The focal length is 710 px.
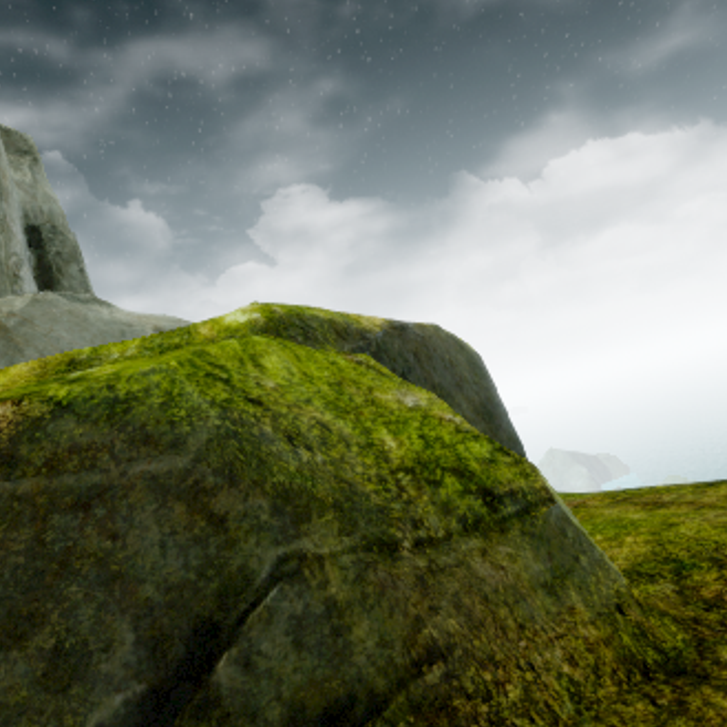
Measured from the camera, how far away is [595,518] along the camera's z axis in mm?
2923

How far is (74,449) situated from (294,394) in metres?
0.56

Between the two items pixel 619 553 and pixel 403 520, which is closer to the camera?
pixel 403 520

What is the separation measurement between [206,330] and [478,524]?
1.59 metres

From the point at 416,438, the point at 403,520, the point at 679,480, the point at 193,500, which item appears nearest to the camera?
the point at 193,500

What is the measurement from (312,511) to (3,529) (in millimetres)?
571

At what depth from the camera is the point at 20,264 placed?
43.2ft

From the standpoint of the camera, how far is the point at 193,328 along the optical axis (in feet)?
9.70

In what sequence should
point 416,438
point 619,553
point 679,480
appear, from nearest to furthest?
point 416,438 → point 619,553 → point 679,480

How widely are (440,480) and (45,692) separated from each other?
87cm

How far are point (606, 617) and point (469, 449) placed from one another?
21.2 inches

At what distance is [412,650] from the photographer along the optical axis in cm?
143

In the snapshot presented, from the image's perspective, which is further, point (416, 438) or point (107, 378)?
point (416, 438)

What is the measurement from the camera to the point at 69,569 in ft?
4.90

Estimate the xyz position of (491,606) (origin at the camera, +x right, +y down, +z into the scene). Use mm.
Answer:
(277, 491, 1529)

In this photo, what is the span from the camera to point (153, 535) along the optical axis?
59.6 inches

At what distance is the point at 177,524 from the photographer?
1529 millimetres

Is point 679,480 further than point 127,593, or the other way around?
point 679,480

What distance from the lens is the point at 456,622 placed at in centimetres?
148

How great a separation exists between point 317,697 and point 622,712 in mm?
554

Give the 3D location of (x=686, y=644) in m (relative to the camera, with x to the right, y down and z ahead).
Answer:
(0.72, 0.61, 1.57)

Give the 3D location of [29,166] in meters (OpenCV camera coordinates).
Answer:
(-7.41, -4.57, 16.84)

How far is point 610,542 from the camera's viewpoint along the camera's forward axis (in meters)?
2.30
